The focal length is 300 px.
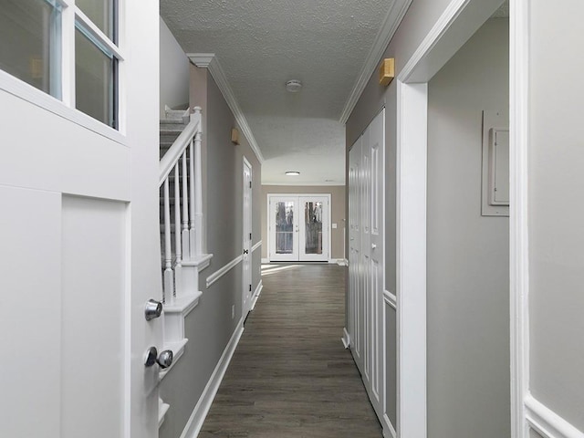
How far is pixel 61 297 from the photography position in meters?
0.51

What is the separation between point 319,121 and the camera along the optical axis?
3.38 metres

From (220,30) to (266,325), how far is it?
10.3 ft

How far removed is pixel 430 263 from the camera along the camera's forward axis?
5.17ft

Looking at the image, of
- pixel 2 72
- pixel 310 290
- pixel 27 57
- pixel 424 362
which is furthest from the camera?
pixel 310 290

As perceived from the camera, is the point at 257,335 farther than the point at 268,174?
No

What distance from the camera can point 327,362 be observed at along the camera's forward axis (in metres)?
2.79

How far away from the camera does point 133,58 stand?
731mm

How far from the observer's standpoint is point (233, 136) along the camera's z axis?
2.87m

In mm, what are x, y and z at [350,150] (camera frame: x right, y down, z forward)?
(581, -680, 3000)

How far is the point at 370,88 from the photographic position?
7.30ft

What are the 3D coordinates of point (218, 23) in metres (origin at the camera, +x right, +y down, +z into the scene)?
(-0.41, -1.08, 1.68)

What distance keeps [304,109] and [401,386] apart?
2.45m

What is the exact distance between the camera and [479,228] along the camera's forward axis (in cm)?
157

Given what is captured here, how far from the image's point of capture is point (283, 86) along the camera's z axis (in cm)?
248

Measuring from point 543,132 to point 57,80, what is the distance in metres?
0.99

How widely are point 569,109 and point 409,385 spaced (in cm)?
141

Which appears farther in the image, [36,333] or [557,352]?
[557,352]

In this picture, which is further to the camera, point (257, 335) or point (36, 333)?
point (257, 335)

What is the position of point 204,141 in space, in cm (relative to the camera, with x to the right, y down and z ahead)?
(-59, -52, 205)

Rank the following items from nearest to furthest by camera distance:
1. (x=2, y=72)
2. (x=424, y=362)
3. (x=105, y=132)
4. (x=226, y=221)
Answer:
(x=2, y=72) → (x=105, y=132) → (x=424, y=362) → (x=226, y=221)

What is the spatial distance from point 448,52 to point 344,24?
66 centimetres

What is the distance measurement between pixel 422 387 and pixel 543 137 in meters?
1.36
